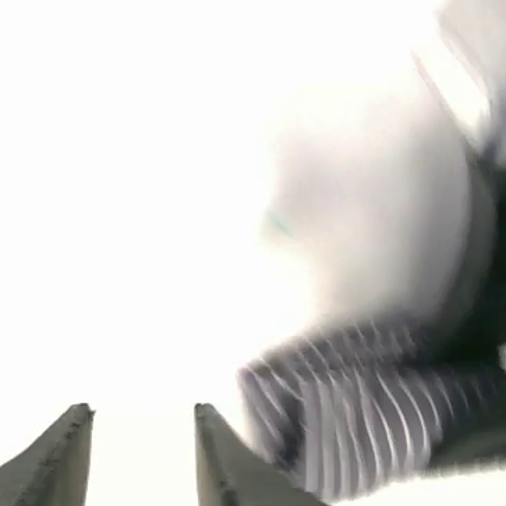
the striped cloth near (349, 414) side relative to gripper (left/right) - Right.
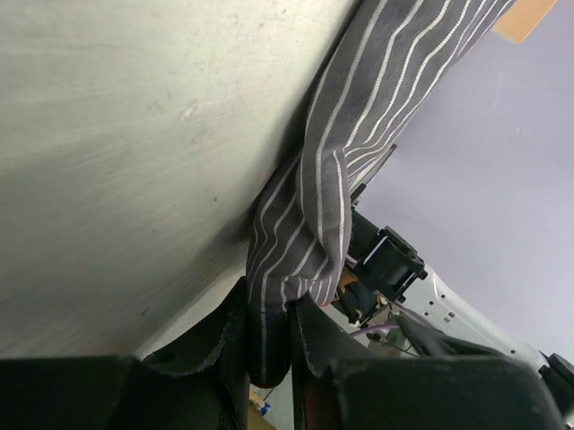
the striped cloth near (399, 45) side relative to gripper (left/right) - Right.
